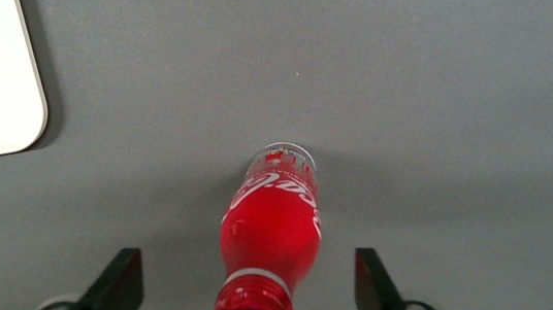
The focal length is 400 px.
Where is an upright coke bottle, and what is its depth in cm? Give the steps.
Location: (272, 251)
Opposite edges: (220, 251), (314, 261)
Size in the image = √((314 - 220)² + (261 - 251)²) = 95 px
Physical size ≈ 4.3 cm
Distance = focal length × physical size / size in the image = 400 × 4.3 / 95 = 18.1 cm
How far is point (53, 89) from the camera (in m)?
0.301
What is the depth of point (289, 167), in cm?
24.1
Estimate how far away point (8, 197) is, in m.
0.318
